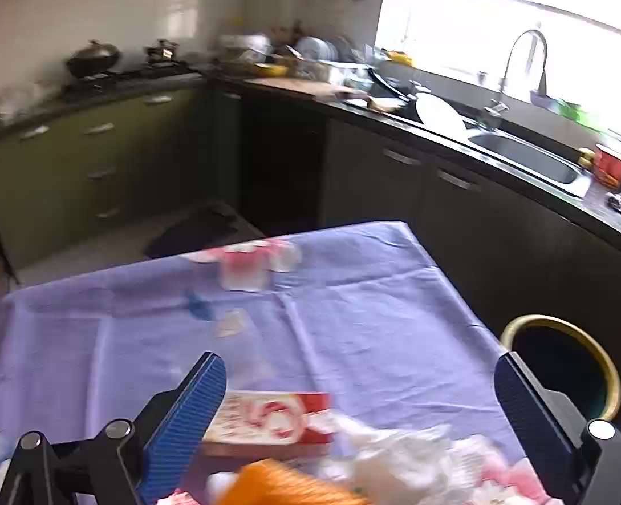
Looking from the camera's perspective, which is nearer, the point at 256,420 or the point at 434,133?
the point at 256,420

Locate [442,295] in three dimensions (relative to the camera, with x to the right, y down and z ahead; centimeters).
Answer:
(17.9, 5.9, 45.5)

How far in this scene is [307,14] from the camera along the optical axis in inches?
66.50

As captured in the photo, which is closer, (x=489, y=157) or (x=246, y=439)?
(x=246, y=439)

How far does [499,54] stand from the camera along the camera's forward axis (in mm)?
1131

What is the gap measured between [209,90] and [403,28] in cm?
101.9

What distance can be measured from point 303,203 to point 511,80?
0.981 meters

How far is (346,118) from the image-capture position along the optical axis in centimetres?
105.8

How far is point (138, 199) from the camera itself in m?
1.677

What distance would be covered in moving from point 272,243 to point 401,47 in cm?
143.2

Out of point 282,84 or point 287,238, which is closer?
point 287,238

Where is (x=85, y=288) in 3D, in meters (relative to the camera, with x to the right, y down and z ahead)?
(-0.302, 0.044, 0.396)

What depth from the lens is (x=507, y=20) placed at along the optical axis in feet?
3.427

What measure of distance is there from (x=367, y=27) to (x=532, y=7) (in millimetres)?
804

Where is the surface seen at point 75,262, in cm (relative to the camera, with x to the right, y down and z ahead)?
(-124.5, 3.9, 154.5)

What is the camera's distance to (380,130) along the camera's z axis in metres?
0.981

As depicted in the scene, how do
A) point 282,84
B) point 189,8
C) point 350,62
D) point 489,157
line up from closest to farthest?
point 489,157
point 282,84
point 350,62
point 189,8

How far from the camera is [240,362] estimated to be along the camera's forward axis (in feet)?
1.178

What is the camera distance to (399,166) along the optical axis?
0.976 meters

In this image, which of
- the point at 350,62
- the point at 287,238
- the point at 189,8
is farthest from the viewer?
the point at 189,8

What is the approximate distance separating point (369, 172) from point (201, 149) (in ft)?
3.633

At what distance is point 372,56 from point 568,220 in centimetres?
119.9

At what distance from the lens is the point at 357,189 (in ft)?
3.751
